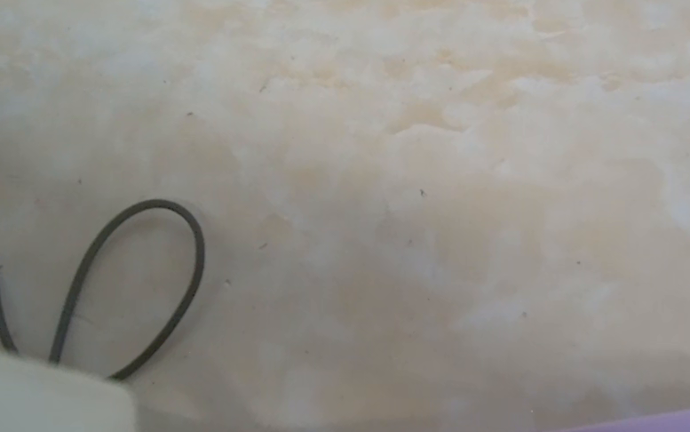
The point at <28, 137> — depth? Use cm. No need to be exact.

roughly 23 cm

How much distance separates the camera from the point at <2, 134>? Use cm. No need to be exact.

roughly 24 cm

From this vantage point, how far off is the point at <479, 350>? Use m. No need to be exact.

roughly 0.17 m

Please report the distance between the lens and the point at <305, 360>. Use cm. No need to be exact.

roughly 18 cm

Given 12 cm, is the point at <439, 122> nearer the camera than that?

no

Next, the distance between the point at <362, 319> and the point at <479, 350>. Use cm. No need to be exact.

roughly 4 cm

